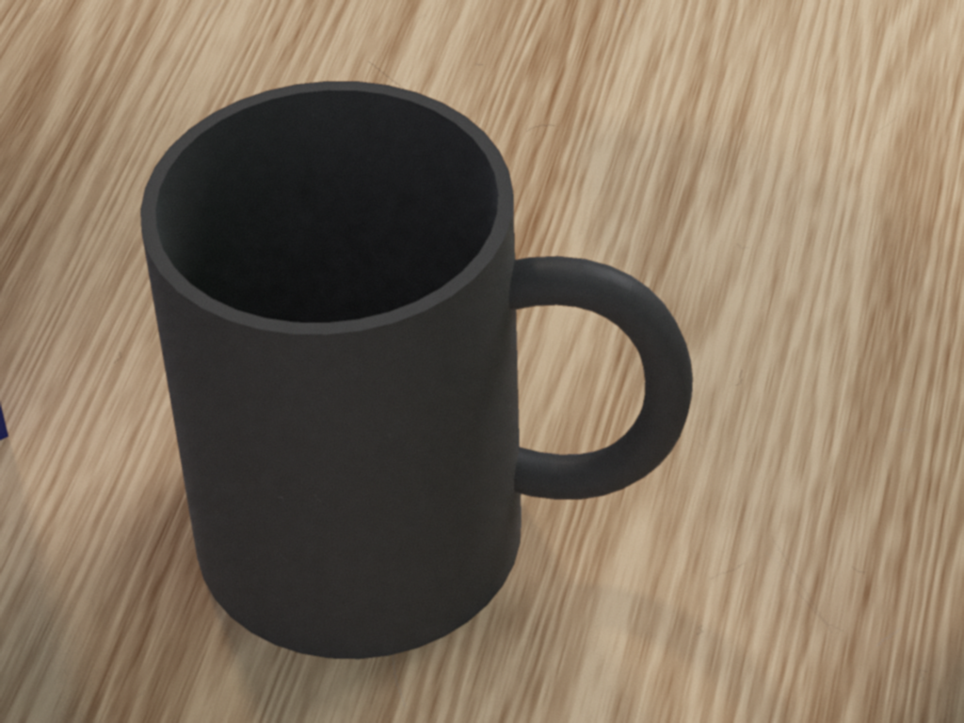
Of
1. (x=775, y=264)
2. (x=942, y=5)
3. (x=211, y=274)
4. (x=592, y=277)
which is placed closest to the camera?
(x=592, y=277)

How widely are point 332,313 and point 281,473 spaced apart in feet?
0.239

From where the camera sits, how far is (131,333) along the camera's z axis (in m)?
0.612

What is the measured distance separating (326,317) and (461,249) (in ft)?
0.148

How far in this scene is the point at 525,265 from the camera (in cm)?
50.0

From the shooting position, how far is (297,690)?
0.537 m

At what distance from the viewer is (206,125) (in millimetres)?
512

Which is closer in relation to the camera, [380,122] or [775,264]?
[380,122]

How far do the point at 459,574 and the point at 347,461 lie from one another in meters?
0.051

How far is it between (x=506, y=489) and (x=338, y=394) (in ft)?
0.217

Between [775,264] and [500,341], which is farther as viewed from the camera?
[775,264]

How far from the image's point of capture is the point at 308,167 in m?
0.533

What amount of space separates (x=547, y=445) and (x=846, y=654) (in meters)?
0.088

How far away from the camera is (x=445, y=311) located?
1.567ft

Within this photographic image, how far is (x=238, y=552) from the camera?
20.79 inches

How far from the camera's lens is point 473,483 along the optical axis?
0.519 m

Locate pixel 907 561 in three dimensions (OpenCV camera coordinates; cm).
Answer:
(9.4, 4.4, 55.7)

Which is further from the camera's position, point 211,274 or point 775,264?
point 775,264

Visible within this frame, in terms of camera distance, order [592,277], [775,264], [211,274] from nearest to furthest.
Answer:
1. [592,277]
2. [211,274]
3. [775,264]

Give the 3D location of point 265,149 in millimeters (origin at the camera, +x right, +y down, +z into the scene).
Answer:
(-45, -44, 526)

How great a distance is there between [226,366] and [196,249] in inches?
1.96

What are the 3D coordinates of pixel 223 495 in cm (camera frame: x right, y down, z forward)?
(-5.3, 2.8, 51.7)

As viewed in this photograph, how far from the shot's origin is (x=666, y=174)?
2.122 ft
